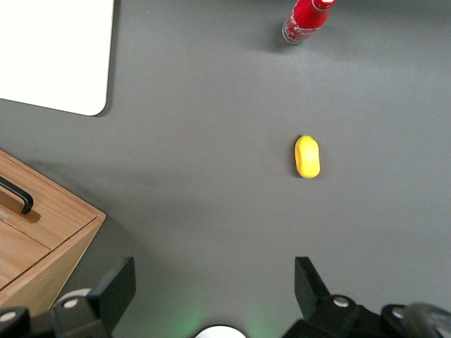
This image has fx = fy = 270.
Query: need width of the lemon
Result: 4.7 cm.
Query: I'd like the distance from the camera to the lemon.
Result: 51.8 cm.
Query: Can you estimate how long the lemon is?
Result: 8.4 cm.
